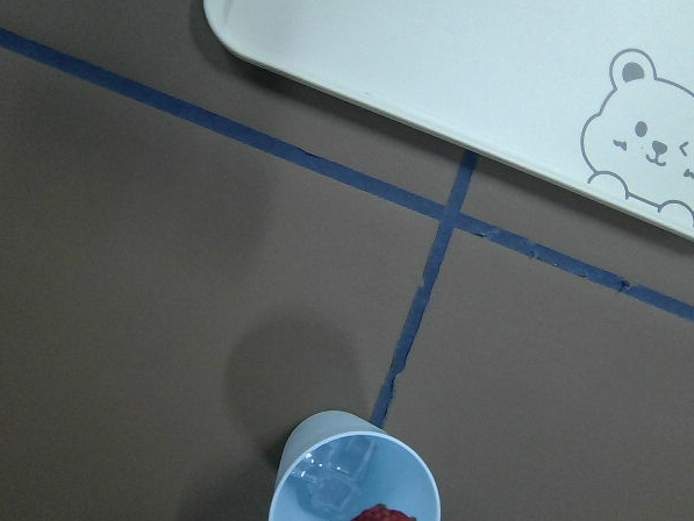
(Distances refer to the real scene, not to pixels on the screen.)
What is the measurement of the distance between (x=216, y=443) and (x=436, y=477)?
13.4 centimetres

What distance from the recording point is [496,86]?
345 millimetres

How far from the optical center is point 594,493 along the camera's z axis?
0.349m

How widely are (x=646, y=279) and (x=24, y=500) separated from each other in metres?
0.398

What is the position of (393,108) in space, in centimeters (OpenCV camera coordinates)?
(2.8, -9.1, 32.8)

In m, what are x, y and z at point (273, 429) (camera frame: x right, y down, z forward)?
(-0.043, 0.099, 0.313)

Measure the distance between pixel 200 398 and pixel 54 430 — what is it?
3.13 inches

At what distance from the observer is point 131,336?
0.988 ft

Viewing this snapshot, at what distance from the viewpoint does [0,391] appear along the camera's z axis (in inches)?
11.33

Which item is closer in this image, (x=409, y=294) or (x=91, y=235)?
(x=91, y=235)

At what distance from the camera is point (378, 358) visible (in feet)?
1.069

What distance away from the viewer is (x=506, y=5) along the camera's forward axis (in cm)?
34.9

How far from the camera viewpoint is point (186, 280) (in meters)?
0.307

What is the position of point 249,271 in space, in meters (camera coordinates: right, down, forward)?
(-0.057, 0.006, 0.314)

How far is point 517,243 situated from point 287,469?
0.661ft

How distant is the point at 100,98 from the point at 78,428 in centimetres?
18.4

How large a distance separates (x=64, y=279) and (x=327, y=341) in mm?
151

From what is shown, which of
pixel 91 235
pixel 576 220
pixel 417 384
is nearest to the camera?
pixel 91 235

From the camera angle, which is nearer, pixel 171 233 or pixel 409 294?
pixel 171 233

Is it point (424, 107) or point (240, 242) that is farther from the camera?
point (424, 107)

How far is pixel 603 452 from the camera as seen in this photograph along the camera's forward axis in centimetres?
35.1

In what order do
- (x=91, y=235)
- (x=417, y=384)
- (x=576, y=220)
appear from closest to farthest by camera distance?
(x=91, y=235) < (x=417, y=384) < (x=576, y=220)

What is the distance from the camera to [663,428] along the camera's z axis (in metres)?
0.359
